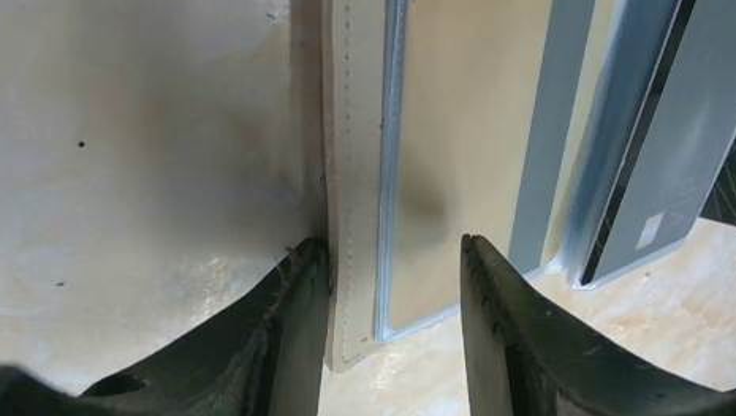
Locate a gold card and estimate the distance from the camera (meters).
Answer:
[469,133], 0.145 meters

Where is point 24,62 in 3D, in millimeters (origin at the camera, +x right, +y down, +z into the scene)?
(-52, -22, 103)

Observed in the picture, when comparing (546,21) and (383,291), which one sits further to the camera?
(383,291)

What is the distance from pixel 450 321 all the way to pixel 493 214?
0.04 metres

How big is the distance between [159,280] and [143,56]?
4.8cm

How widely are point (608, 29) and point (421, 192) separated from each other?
2.17 inches

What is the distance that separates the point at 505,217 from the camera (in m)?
0.17

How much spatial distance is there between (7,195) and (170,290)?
0.04 metres

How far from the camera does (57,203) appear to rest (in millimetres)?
119

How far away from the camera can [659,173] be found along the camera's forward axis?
7.04 inches

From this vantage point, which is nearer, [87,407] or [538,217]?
[87,407]

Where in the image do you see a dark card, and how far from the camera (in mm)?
(690,102), 168 mm

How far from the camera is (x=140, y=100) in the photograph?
0.12 meters

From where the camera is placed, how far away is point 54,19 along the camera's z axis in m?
0.10

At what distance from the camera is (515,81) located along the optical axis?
14.3 centimetres

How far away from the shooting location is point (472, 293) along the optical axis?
127 mm

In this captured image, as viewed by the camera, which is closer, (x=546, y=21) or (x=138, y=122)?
(x=138, y=122)

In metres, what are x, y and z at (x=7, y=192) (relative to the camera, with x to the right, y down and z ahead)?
(-0.059, -0.003, 0.114)

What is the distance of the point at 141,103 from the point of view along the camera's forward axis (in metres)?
0.12
